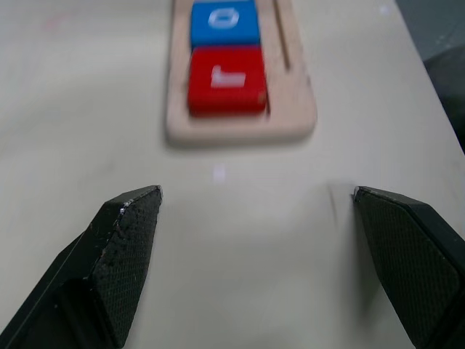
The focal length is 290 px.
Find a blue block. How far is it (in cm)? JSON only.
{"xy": [221, 23], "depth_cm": 13.6}
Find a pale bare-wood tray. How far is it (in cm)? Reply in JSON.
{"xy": [288, 118], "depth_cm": 12.5}
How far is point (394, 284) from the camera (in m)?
0.08
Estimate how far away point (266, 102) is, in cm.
12.5
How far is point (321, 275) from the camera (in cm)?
10.2
